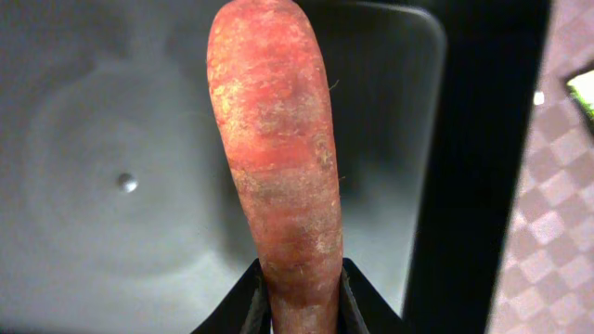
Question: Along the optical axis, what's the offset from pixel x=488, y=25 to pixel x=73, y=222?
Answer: 26 mm

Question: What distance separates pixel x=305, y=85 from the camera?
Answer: 68 mm

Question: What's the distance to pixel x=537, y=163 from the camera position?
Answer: 125 mm

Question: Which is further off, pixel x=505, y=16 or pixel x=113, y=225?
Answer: pixel x=113, y=225

